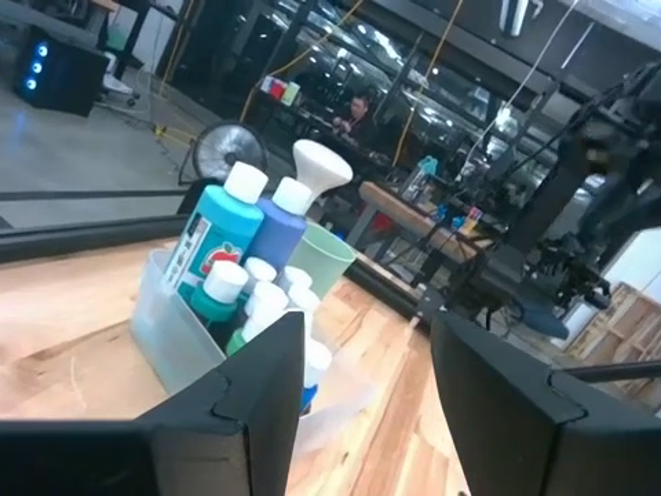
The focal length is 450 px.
> Which edge of the bottle at pixel (226,219), right or left as the camera sees it, should a person grab to hold it at the end nearest the gripper?
right
> Relative to the bottle at pixel (226,219), is steering to the left a move toward or away from it?
toward
